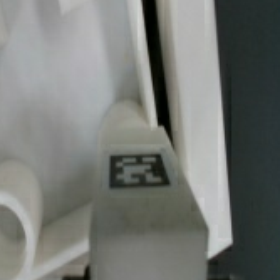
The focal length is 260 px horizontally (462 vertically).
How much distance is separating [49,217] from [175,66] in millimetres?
90

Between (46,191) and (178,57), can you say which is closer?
(178,57)

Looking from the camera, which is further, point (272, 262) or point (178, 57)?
point (272, 262)

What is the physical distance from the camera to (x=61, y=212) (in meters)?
0.16

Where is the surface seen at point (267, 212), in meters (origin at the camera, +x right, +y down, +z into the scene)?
(0.087, 0.028, 0.185)

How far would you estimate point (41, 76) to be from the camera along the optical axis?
5.74 inches

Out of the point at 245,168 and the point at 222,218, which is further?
the point at 245,168

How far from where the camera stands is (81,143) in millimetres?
155

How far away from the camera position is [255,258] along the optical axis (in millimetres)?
190

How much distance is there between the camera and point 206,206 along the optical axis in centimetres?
14.3

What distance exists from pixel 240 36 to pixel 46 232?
133 mm

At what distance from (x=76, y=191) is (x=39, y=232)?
0.081 feet

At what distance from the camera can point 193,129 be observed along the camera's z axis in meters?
0.14

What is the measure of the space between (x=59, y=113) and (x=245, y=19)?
0.11 m

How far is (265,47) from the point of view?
0.17m

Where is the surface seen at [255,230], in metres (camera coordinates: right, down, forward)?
(0.079, 0.035, 0.186)

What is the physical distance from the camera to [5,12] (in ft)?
0.45

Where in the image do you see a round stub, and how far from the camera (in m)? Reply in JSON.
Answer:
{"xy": [4, 230], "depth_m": 0.153}

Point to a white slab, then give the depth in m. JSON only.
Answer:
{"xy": [62, 88], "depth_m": 0.149}
